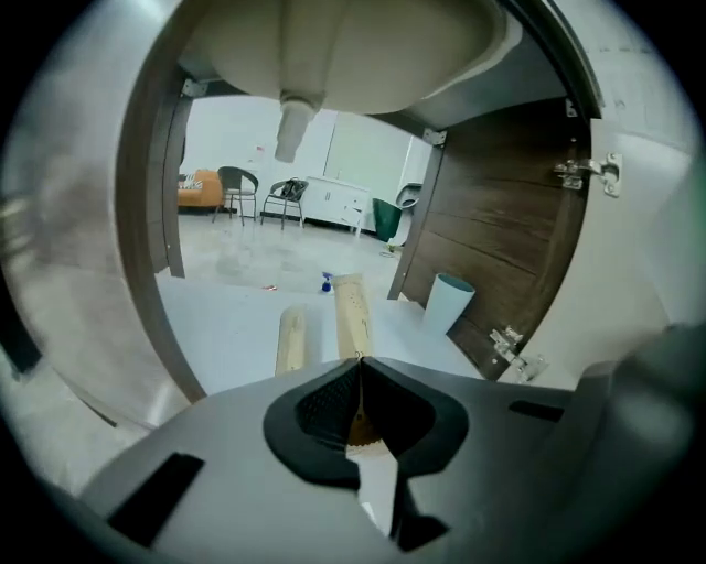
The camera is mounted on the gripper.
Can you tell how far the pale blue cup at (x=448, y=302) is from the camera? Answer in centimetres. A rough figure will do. 29 centimetres
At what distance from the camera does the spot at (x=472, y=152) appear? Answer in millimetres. 292 millimetres
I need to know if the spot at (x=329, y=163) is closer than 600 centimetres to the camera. yep
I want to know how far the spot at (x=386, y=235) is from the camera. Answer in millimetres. 2766 millimetres
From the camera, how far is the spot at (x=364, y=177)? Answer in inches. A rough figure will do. 112 inches
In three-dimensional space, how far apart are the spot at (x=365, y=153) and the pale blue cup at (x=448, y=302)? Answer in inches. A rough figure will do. 131 inches
